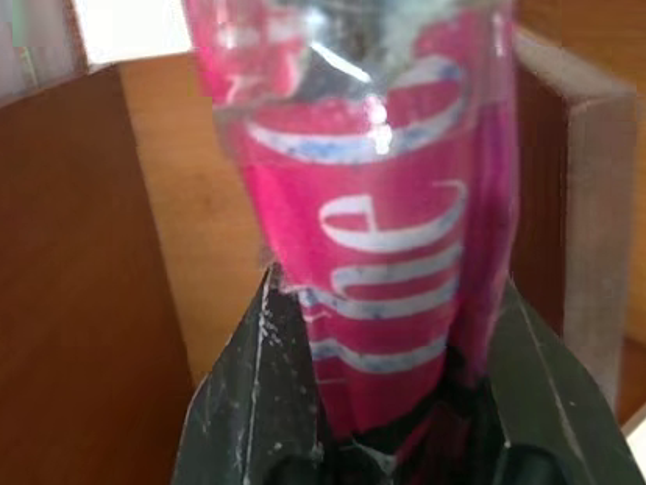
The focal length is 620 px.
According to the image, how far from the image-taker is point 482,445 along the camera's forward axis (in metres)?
0.064

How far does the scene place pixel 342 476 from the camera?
6.7cm

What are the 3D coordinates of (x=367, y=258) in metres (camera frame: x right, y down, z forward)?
(0.004, 0.001, 0.057)

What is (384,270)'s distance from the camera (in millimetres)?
57

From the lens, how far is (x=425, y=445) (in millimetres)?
66

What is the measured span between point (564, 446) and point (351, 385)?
0.021 metres

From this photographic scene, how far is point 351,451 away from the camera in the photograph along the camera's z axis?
0.065 m

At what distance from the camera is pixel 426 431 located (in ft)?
0.215

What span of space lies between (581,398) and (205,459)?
0.127 ft

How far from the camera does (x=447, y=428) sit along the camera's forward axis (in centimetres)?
6.7

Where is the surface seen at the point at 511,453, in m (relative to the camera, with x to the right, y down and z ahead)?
(0.018, 0.020, 0.060)

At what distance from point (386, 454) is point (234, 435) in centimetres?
1.6

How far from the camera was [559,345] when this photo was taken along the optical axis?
71 mm

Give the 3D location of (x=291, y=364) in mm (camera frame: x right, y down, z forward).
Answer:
(-3, 13, 66)

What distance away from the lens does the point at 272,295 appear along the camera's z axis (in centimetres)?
7.4
